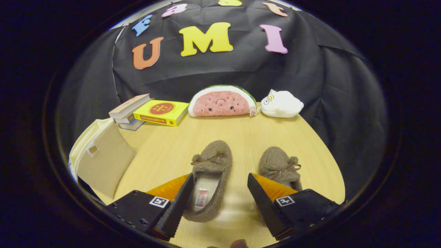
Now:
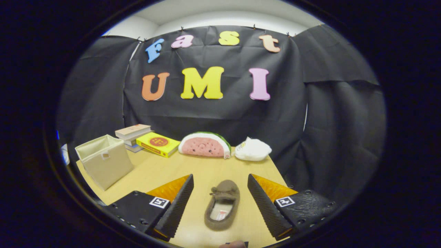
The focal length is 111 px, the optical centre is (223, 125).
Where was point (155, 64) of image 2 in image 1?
[144, 35]
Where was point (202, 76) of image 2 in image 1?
[204, 32]
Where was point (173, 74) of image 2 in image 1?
[168, 36]
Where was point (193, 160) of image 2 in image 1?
[211, 123]
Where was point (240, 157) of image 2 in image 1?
[269, 113]
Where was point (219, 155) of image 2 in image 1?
[243, 113]
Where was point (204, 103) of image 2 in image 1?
[211, 57]
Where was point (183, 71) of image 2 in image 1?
[180, 31]
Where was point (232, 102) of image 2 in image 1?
[245, 53]
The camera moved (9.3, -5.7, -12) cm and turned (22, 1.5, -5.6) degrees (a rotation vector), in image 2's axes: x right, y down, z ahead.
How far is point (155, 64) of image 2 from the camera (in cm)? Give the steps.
In image 1: (144, 35)
Lens distortion: too large to triangulate
Estimated depth ≈ 79.7 cm
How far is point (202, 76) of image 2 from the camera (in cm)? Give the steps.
In image 1: (204, 32)
Lens distortion: too large to triangulate
Estimated depth ≈ 80.3 cm
